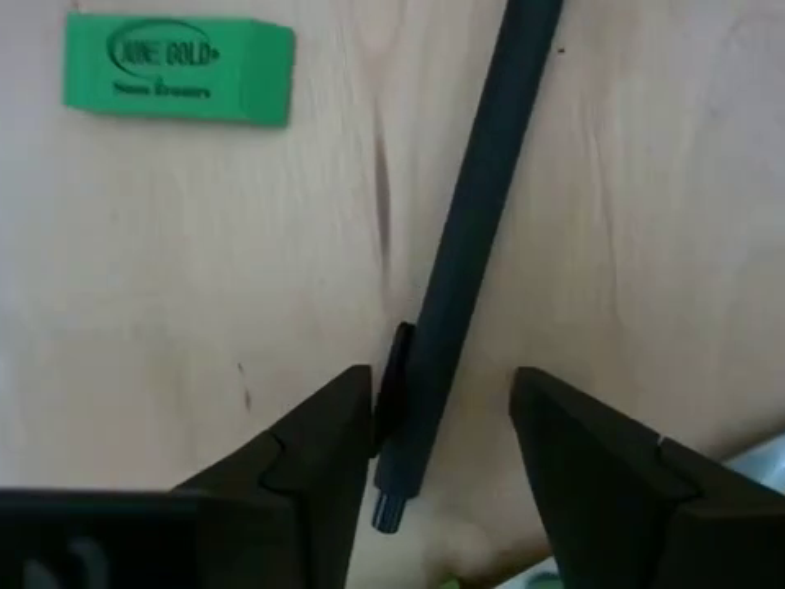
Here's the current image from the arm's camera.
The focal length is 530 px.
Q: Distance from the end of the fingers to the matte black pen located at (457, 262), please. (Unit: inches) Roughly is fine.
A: Looks like 1in.
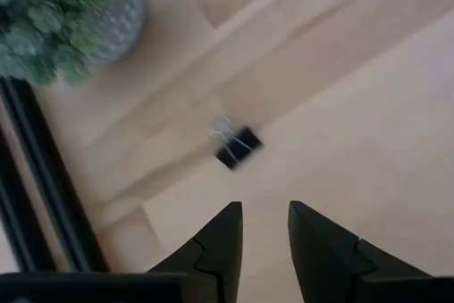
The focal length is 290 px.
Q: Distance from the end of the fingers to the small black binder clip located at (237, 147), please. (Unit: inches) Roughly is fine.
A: Looks like 5in.
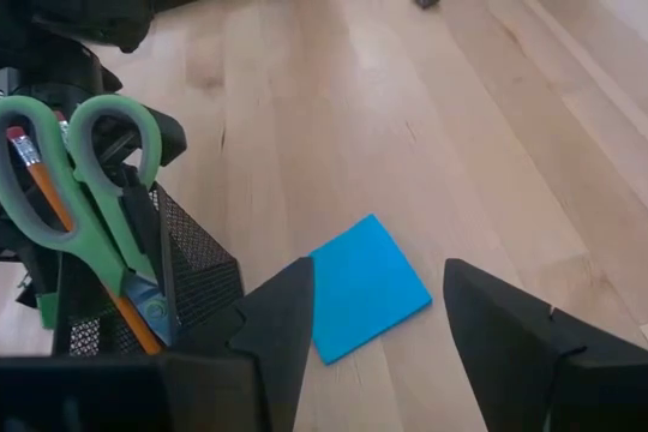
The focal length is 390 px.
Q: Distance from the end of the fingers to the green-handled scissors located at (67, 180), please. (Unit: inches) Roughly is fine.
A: Looks like 7in.
